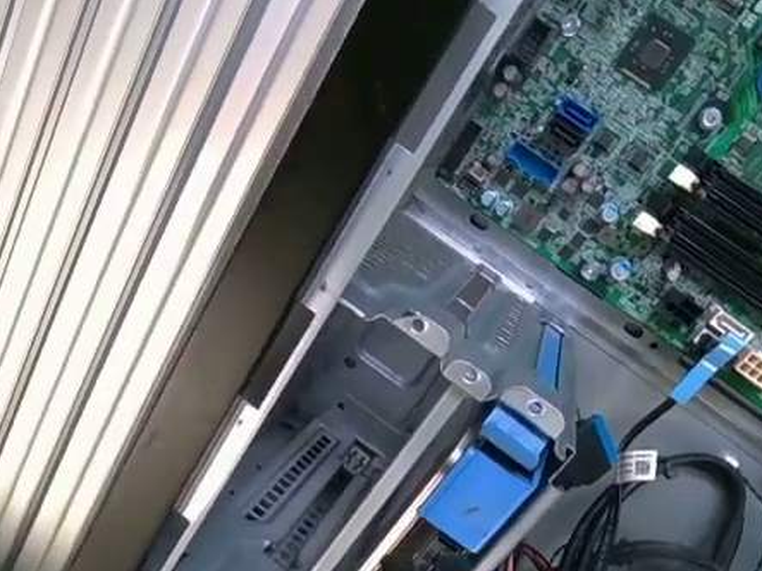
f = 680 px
Prompt: Any idea how wide the blue bracket at (496, 475) is? In cm, please. Return JSON.
Response: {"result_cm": 2.1}

Prompt: The blue bracket at (496, 475) — depth? In cm, please. Return JSON.
Response: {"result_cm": 18.2}

Prompt: Camera-to-circuit board at (683, 121) range? In cm, please. Return JSON.
Response: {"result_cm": 26.8}

